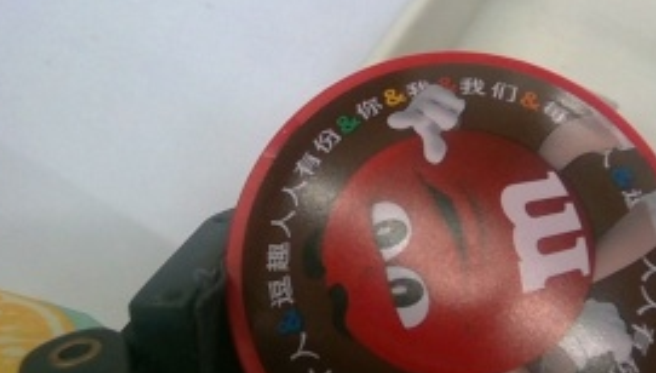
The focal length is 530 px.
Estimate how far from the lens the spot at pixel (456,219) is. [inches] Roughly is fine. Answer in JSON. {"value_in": 3}
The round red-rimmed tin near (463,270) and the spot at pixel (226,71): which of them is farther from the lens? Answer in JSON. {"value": "spot at pixel (226,71)"}
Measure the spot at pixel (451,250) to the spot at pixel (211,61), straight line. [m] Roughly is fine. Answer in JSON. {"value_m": 0.14}
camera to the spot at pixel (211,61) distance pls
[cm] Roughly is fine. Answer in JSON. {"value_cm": 19}
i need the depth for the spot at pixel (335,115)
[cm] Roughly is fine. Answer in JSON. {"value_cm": 8}
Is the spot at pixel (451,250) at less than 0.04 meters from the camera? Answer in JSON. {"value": false}
